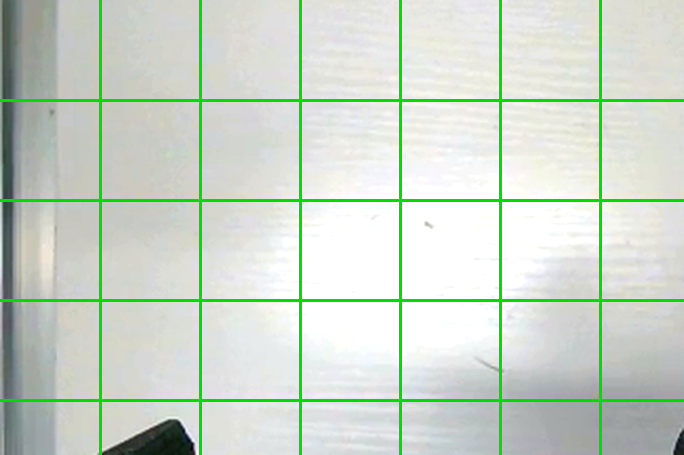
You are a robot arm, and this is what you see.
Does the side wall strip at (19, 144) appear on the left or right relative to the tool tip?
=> left
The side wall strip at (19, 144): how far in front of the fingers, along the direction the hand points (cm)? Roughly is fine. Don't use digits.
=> eighteen centimetres
